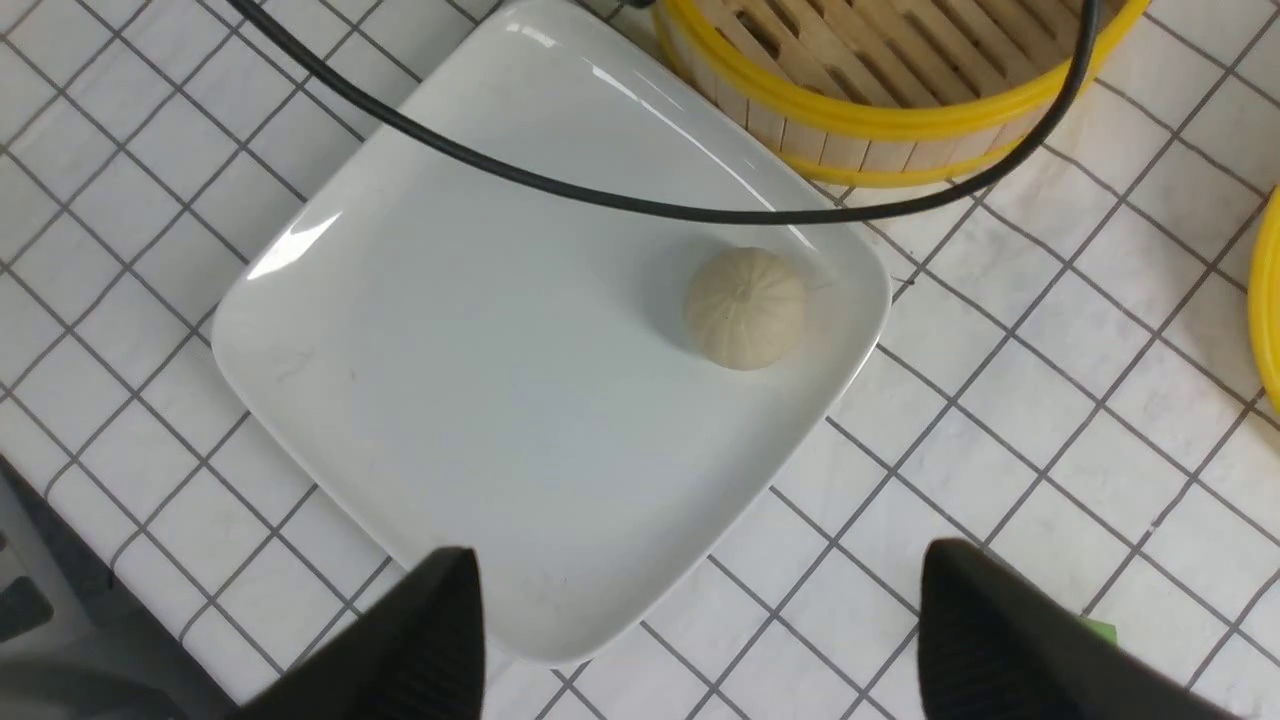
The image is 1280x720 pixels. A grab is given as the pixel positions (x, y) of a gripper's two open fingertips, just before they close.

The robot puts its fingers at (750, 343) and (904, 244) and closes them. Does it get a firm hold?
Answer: No

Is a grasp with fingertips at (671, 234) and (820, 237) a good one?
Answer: No

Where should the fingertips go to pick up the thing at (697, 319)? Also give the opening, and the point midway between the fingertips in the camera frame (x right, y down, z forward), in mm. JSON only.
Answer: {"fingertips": [[660, 310], [826, 320]], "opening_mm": 72, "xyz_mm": [45, -23, 393]}

